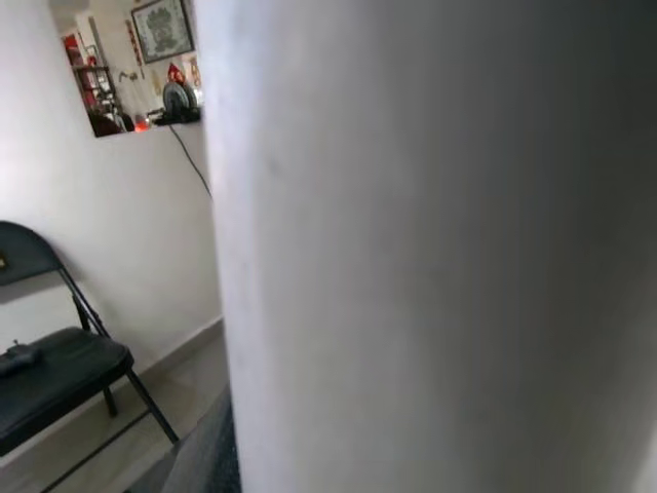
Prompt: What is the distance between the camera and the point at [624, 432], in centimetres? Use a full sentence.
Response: Along the camera's viewing axis, the point at [624, 432] is 6.5 cm out.

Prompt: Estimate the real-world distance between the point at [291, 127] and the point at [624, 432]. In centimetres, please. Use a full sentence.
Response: The segment joining the point at [291, 127] and the point at [624, 432] has a length of 6.9 cm.

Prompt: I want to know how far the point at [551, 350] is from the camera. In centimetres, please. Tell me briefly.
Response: The camera depth at the point at [551, 350] is 5.3 cm.

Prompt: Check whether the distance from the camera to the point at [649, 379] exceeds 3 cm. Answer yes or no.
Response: yes

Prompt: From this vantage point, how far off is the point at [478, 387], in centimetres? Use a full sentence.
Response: The distance between the lens and the point at [478, 387] is 5.5 cm.

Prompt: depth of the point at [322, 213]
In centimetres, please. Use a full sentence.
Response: The camera's distance to the point at [322, 213] comes out to 5.1 cm.

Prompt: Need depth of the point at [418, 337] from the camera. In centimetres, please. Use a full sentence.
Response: The camera is separated from the point at [418, 337] by 5.2 cm.

